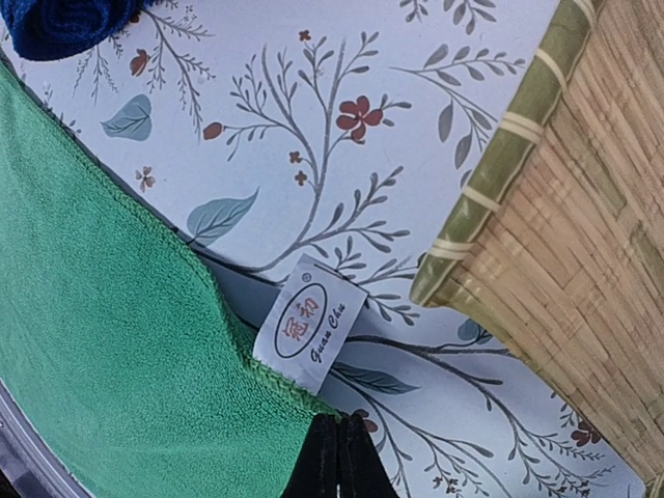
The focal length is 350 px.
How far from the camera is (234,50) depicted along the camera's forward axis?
0.105 m

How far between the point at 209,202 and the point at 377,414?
0.097m

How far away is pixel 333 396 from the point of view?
0.396 ft

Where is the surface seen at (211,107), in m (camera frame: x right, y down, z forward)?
(-0.043, -0.048, 0.112)

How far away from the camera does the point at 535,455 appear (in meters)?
0.103

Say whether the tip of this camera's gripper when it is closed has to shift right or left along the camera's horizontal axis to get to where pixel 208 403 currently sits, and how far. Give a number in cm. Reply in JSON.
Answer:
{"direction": "left", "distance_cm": 5.6}

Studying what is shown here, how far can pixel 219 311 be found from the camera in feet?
0.404

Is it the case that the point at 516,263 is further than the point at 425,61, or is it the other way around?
the point at 425,61

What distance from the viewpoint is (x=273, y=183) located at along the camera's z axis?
11.1 cm

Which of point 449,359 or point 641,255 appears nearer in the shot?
point 641,255

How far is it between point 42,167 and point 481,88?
0.695ft

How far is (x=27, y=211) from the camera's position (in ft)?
0.520

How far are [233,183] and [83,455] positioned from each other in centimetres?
27.0

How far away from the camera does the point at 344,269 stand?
110 mm

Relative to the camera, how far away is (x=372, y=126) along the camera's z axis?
0.098 m

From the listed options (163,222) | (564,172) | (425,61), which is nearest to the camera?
(564,172)

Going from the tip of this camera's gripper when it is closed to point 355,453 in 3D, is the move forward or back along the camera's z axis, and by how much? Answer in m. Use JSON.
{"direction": "back", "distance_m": 0.023}

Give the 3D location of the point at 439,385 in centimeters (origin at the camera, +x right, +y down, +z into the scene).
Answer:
(3.5, 4.6, 10.8)

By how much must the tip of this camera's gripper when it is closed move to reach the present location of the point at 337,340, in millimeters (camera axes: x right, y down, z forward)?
(0, -23, 13)

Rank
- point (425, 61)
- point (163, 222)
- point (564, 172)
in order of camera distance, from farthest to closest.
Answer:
point (163, 222) > point (425, 61) > point (564, 172)

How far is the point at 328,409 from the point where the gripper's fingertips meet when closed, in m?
0.019

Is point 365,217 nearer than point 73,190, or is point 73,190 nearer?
point 365,217

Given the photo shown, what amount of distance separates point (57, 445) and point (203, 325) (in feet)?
0.853

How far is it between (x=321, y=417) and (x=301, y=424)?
0.040 m

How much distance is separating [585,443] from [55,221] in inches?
10.50

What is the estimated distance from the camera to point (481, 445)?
0.108 meters

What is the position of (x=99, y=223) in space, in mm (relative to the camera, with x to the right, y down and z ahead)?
(-107, -10, 137)
